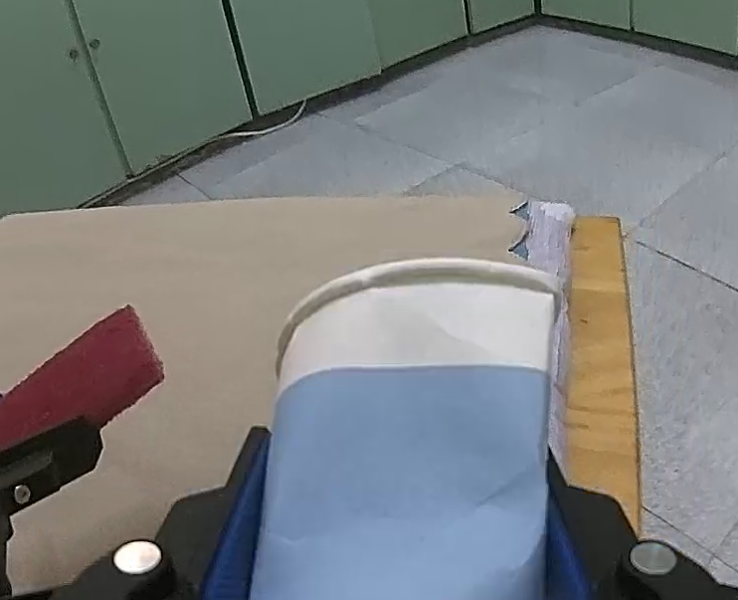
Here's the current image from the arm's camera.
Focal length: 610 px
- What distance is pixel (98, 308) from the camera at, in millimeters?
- About 369 mm from the camera.
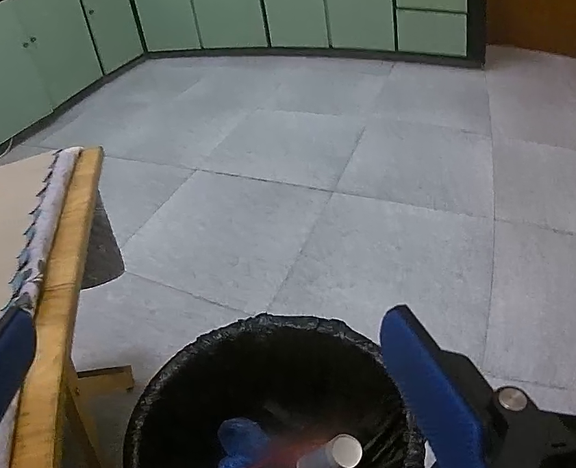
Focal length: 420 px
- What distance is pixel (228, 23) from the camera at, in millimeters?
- About 2177 mm from the camera.
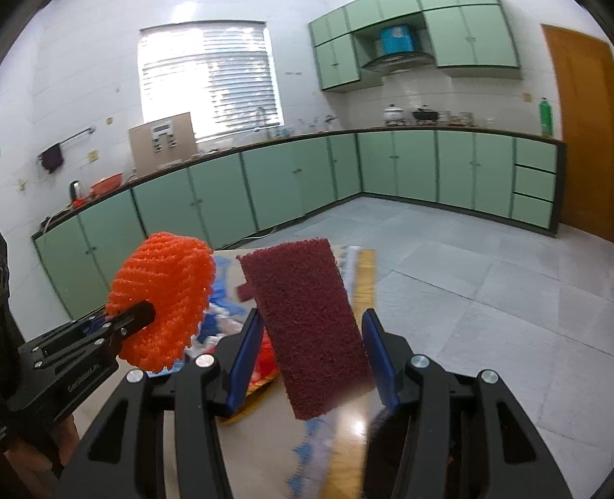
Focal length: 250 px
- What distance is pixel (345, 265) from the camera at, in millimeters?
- About 463 mm from the camera.
